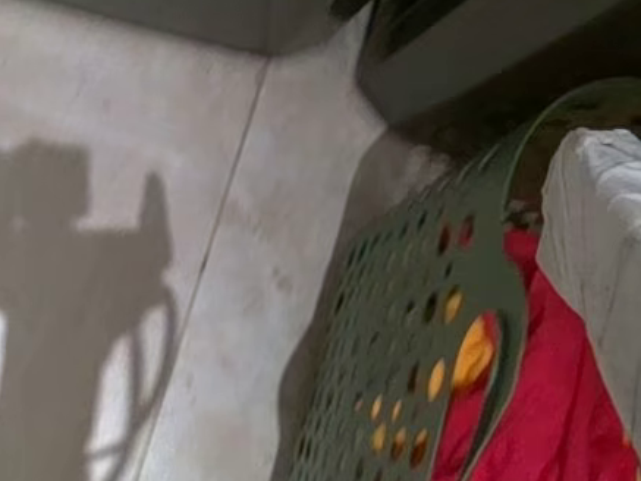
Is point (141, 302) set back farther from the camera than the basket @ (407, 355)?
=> yep
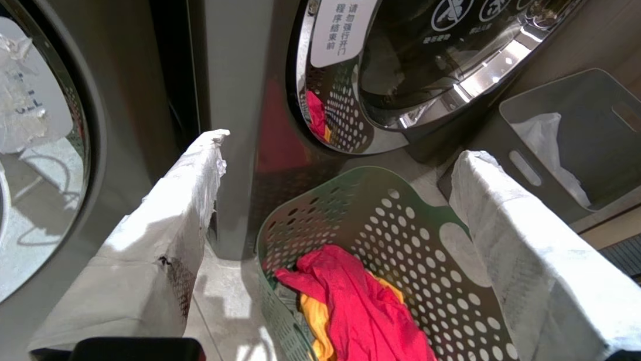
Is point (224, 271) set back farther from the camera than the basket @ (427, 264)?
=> yep
